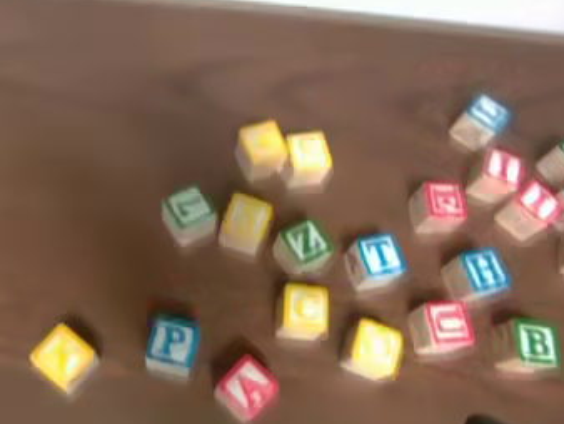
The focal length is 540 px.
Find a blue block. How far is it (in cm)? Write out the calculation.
Location: (484, 264)
Opposite edges: (478, 250), (495, 292)
Size in the image = sqrt((495 - 478)**2 + (292 - 250)**2) = 45 px
Physical size ~ 3.2 cm
Depth = focal length * physical size / size in the image = 540 * 3.2 / 45 = 38.4 cm
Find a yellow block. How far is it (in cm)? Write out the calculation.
Location: (64, 356)
Opposite edges: (44, 340), (84, 376)
Size in the image = sqrt((84 - 44)**2 + (376 - 340)**2) = 54 px
Physical size ~ 3.4 cm
Depth = focal length * physical size / size in the image = 540 * 3.4 / 54 = 34.0 cm
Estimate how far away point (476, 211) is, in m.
0.442
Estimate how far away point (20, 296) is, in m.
0.388
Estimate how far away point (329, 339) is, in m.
0.393
